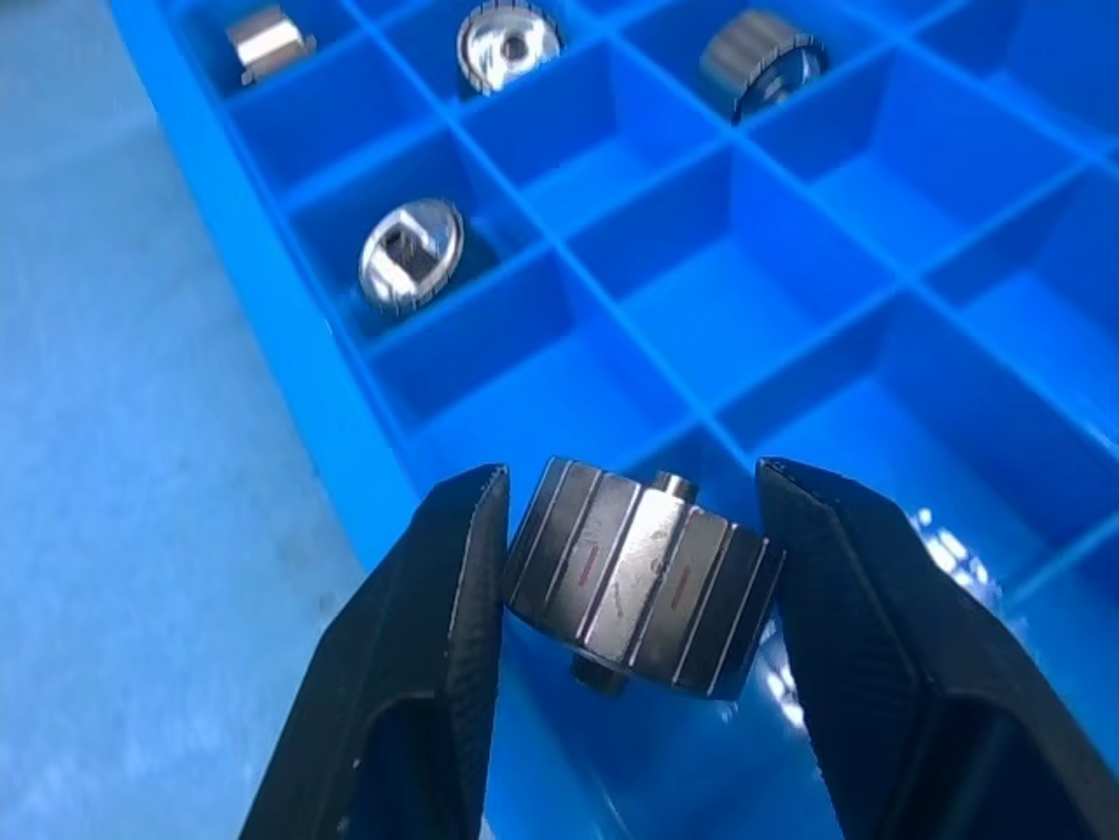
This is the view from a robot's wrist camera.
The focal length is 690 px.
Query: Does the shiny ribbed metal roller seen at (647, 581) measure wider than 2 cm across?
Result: Yep
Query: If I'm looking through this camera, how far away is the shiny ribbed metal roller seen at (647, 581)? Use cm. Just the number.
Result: 8.1
